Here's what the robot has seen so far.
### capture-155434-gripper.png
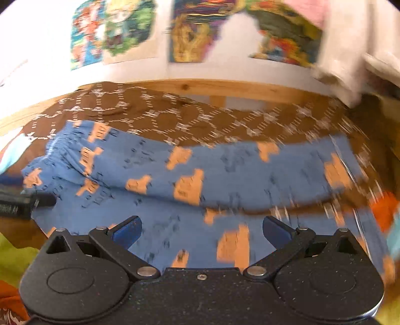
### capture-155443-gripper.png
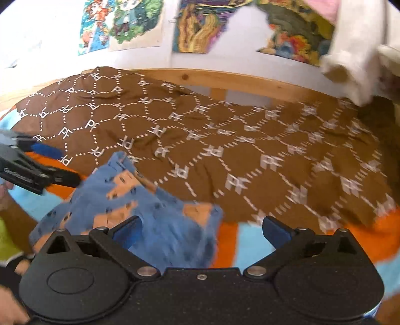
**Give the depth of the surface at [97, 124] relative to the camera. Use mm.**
Around 371 mm

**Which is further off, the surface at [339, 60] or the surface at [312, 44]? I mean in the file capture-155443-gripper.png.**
The surface at [312, 44]

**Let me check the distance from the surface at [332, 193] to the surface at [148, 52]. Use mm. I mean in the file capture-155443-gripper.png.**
Around 722 mm

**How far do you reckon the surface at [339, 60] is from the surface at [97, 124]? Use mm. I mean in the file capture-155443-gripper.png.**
Around 510 mm

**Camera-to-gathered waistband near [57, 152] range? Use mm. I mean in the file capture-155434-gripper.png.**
Around 343 mm

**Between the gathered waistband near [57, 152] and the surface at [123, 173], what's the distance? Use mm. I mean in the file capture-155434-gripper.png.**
Around 195 mm

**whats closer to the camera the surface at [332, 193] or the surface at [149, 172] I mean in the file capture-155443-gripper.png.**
The surface at [332, 193]

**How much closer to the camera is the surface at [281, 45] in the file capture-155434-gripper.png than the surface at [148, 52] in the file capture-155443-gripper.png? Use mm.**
85 mm

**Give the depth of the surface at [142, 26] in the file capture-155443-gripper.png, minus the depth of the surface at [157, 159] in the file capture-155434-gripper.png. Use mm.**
140 mm

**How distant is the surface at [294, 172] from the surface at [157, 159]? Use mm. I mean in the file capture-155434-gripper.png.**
Around 277 mm

